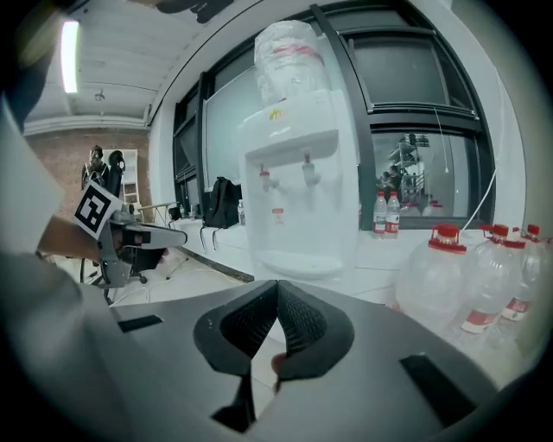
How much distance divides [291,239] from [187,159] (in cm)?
214.0

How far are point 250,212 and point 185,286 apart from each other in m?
1.011

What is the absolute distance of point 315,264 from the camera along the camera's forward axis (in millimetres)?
296

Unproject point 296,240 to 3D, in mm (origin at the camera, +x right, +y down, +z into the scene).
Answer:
(51, 63, 342)

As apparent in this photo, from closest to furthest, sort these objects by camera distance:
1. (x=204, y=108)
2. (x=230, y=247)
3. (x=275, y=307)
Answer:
(x=275, y=307) → (x=230, y=247) → (x=204, y=108)

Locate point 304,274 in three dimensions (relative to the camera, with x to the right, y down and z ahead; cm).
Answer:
(6.5, 14.1, 29.7)

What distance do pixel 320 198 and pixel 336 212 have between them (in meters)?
0.051

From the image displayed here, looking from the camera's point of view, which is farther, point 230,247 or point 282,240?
point 230,247

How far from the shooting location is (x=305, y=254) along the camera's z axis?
33.4 centimetres

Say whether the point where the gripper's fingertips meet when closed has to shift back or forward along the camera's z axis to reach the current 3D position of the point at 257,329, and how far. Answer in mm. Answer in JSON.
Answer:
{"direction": "back", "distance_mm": 29}

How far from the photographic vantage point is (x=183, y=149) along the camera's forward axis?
5.511ft

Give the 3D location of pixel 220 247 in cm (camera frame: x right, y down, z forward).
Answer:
(-45.4, 24.2, 97.4)

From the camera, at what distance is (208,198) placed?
1.519 metres

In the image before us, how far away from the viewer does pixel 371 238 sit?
57.6 centimetres

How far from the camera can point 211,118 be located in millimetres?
1281

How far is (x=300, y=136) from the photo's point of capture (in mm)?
252

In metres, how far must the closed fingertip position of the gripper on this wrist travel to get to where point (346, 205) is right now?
0.217

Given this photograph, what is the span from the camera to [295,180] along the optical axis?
12.43 inches

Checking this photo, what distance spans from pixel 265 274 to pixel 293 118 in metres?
0.423

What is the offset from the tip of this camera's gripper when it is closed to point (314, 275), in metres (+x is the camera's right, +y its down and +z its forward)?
(0.094, 0.089, 0.186)

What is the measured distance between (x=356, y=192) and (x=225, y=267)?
108.9cm

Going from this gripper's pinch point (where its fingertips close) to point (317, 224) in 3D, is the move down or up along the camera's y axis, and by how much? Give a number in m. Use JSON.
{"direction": "up", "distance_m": 0.034}

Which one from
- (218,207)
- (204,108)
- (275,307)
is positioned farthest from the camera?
(204,108)

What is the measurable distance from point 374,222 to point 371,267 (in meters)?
0.216

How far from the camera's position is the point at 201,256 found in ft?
3.971

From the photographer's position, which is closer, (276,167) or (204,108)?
(276,167)

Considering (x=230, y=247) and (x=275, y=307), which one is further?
(x=230, y=247)
